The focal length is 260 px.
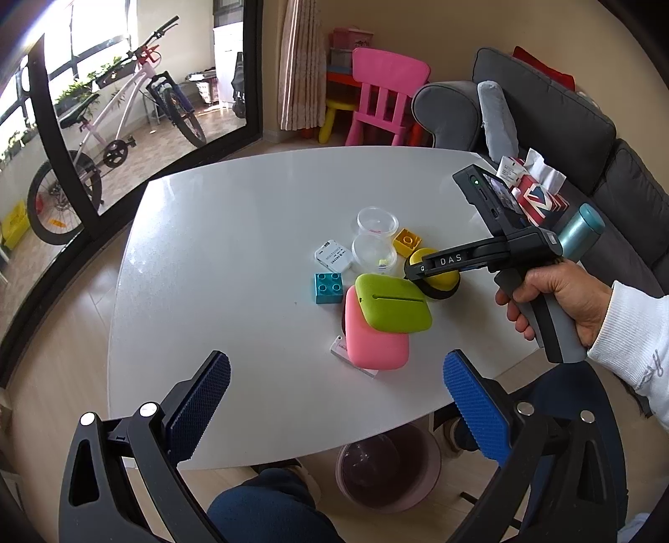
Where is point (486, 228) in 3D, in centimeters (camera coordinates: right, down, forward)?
(28.7, -10.5, 42.7)

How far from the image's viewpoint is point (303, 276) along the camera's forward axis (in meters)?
0.327

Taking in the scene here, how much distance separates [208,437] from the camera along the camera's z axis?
20.6cm

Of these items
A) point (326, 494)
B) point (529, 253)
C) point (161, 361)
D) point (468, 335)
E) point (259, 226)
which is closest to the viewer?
point (529, 253)

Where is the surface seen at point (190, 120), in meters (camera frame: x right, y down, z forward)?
(-0.987, -1.092, 1.247)

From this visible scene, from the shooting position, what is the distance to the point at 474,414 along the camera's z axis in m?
0.077

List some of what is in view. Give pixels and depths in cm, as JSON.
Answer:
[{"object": "pink bin", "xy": [389, 468], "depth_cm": 52.4}, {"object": "pink case", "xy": [376, 343], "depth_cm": 24.5}, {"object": "white tabletop", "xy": [234, 259], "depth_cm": 33.2}, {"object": "green case", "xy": [393, 303], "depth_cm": 25.7}]

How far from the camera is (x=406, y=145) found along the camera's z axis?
114.1 centimetres

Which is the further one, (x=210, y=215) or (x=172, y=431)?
(x=210, y=215)

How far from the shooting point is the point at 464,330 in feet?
0.999

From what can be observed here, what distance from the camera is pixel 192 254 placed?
1.083ft

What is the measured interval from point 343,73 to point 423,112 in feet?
2.170

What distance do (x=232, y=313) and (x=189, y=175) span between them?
1.156 feet

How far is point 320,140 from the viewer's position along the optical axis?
4.591 feet

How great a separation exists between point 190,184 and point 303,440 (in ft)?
1.579

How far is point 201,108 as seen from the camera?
1800 millimetres

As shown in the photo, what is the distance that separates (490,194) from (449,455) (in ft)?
2.132

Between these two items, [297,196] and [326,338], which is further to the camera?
[297,196]
